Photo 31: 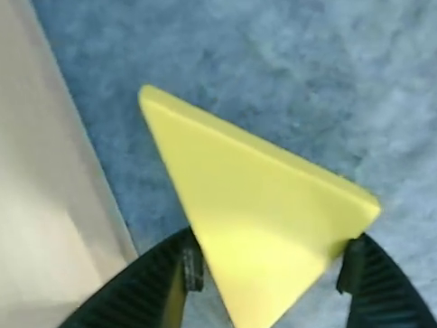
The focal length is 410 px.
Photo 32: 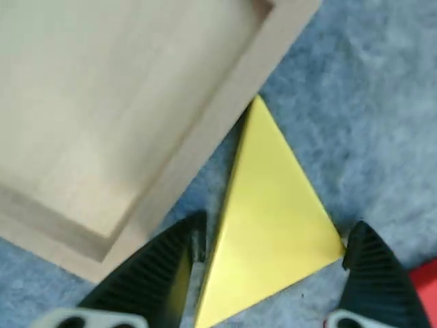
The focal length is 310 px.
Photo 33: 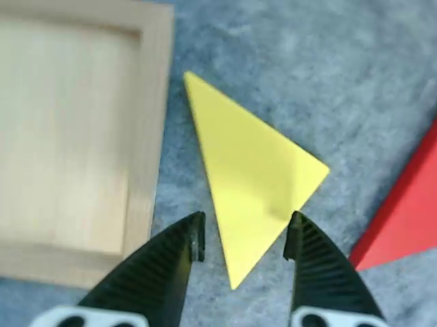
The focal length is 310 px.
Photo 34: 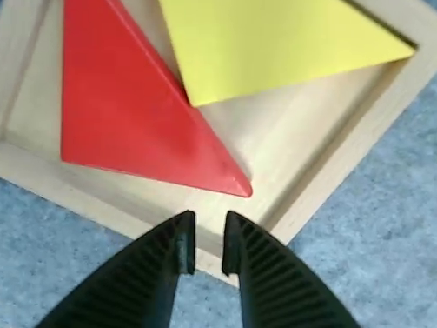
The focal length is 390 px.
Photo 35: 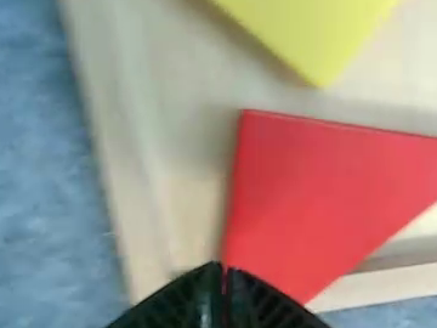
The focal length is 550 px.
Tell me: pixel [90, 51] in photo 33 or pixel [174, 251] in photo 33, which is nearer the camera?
pixel [174, 251] in photo 33
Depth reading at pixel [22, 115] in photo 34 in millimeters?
approx. 138 mm
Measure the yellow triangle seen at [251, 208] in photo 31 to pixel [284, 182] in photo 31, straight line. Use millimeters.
approx. 11 mm
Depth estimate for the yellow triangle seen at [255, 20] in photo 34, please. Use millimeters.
approx. 112 mm
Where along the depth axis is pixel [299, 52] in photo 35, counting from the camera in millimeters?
approx. 132 mm
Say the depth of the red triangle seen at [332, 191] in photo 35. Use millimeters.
approx. 142 mm
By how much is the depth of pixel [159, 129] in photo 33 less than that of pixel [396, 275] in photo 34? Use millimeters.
45 mm
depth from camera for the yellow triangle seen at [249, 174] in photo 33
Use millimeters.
approx. 130 mm
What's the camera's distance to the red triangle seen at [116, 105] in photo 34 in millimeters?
approx. 131 mm
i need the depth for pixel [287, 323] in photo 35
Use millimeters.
approx. 103 mm
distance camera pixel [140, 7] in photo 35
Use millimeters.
approx. 137 mm
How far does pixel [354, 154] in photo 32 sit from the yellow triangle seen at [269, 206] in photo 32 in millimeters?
approx. 36 mm
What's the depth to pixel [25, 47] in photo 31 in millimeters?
approx. 85 mm
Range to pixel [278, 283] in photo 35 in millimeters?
approx. 148 mm
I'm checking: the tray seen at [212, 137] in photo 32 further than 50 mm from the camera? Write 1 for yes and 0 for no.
1
